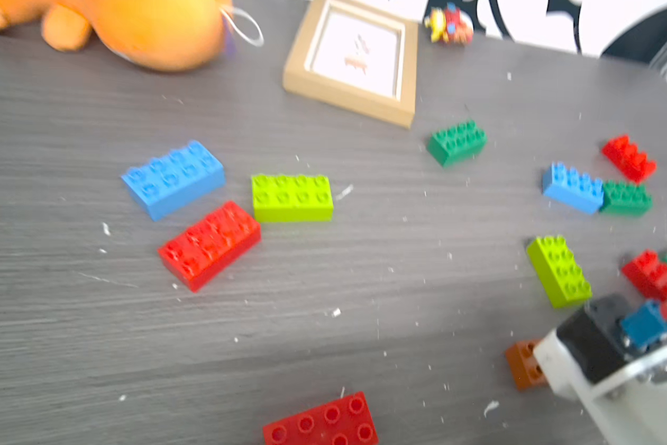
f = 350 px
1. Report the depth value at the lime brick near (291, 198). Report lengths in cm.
29.5
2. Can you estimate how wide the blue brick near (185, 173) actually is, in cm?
3.9
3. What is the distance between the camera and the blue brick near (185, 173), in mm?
278
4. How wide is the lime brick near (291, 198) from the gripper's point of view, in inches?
1.4
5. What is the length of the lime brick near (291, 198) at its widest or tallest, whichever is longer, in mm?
63
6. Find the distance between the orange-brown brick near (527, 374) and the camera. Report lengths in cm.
27.2
